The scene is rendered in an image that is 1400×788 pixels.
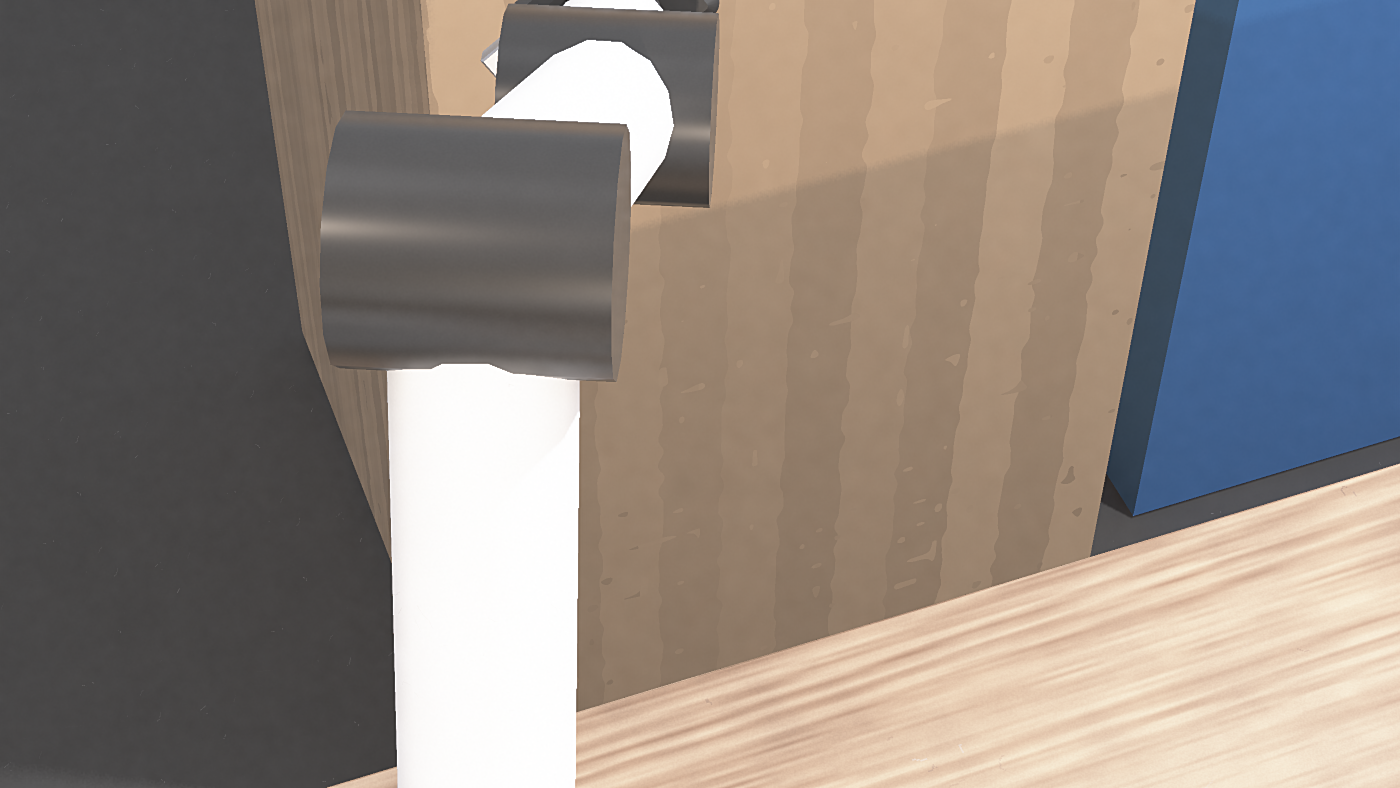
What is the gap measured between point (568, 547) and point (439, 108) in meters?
0.806

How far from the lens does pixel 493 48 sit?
1.157m

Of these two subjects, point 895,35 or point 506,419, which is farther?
point 895,35

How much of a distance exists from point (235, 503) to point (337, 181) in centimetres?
163.0

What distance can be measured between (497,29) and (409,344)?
821mm

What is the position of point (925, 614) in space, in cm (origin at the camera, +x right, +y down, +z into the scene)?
(9.3, 9.1, 110.6)

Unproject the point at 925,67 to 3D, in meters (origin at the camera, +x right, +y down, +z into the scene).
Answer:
(0.141, -0.204, 1.667)

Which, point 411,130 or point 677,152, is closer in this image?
point 411,130

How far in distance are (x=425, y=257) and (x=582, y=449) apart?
3.625 ft

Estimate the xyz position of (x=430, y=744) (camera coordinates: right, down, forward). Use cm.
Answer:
(-8.0, 10.4, 79.1)

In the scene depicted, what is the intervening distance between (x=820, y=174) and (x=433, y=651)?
964 millimetres

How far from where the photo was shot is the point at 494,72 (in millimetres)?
1156

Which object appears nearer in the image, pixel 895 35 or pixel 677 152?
pixel 677 152

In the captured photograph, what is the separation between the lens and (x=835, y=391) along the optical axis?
1.865m

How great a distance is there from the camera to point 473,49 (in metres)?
1.522

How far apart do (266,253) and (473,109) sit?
995mm

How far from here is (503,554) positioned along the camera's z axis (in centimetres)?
75.7

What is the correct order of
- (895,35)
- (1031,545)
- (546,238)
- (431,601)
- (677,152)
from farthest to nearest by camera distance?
(1031,545) → (895,35) → (677,152) → (431,601) → (546,238)

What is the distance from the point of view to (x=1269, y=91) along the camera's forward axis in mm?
1963

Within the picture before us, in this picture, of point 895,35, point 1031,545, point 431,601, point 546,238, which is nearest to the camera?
point 546,238

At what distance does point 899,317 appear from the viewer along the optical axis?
1.833 meters

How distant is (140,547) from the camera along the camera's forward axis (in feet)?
7.449

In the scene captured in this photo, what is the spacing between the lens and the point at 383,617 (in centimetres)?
222.3
